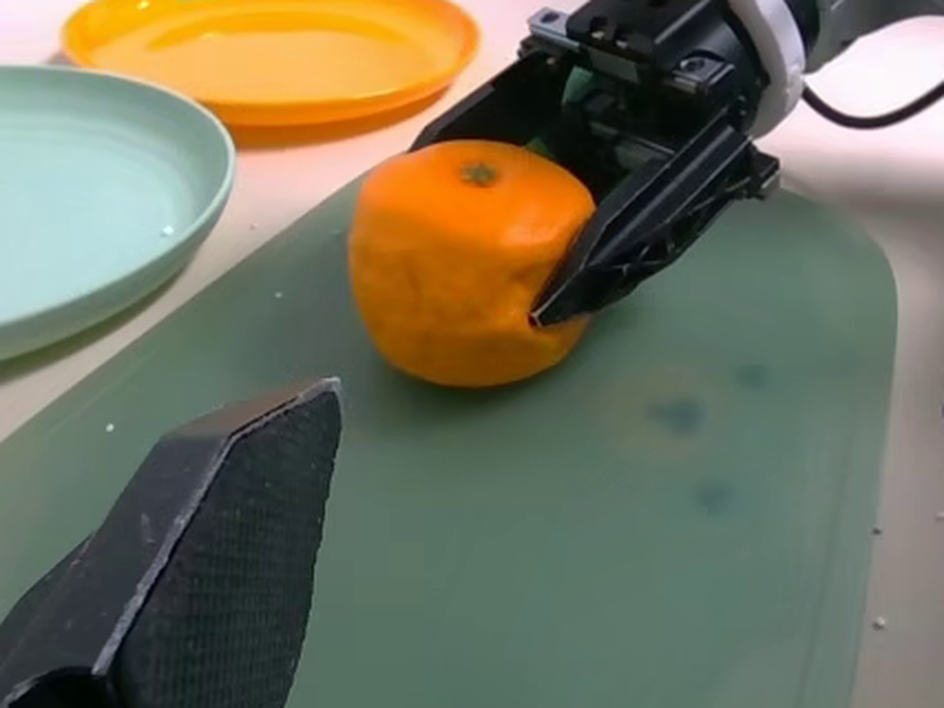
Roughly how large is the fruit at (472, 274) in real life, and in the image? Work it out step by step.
Real span ≈ 6.5 cm
Opposite edges: (472, 142), (472, 386)
Span in pixels = 386 - 142 = 244 px
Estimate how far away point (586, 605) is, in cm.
19.2
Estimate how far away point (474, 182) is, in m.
0.221
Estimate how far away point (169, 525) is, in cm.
6.5
